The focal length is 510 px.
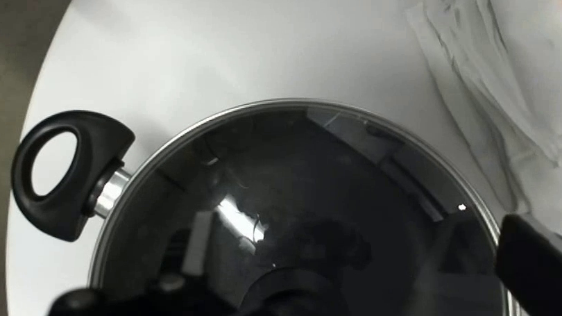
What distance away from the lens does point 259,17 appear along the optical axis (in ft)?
1.319

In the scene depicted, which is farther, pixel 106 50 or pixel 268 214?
pixel 106 50

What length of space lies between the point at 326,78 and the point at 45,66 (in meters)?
0.227

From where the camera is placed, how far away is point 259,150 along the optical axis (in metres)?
0.334

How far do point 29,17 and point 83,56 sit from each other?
33.66 inches

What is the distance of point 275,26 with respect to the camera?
40.1cm

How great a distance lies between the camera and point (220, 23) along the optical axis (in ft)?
1.324

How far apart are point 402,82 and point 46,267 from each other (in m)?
0.321

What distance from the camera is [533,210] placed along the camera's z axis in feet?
1.261

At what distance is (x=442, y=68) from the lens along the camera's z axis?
38.8 cm

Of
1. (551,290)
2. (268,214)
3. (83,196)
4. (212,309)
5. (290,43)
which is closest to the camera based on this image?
(212,309)

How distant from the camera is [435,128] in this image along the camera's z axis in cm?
39.5

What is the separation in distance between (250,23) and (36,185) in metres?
0.218

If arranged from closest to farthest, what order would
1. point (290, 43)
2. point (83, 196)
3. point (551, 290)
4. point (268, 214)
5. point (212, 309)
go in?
point (212, 309) < point (551, 290) < point (83, 196) < point (268, 214) < point (290, 43)

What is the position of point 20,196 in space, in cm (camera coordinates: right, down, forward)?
(-16.0, 2.3, 30.6)

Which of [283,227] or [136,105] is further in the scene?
[136,105]

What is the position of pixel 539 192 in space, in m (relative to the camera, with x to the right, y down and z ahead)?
(0.190, 0.025, 0.382)

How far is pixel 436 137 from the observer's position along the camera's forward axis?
0.395m

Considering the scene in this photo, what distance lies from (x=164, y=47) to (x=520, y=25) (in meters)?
0.257

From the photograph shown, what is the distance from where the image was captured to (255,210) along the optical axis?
351mm

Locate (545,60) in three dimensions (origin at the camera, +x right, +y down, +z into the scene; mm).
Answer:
(176, -65, 348)

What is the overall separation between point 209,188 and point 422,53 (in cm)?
19.2

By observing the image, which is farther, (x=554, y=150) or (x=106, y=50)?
(x=106, y=50)
